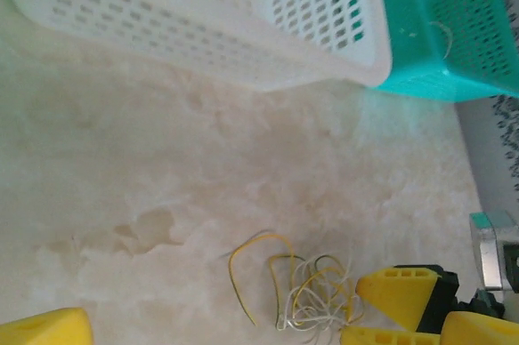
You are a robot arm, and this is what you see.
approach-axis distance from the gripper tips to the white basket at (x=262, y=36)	12.7 cm
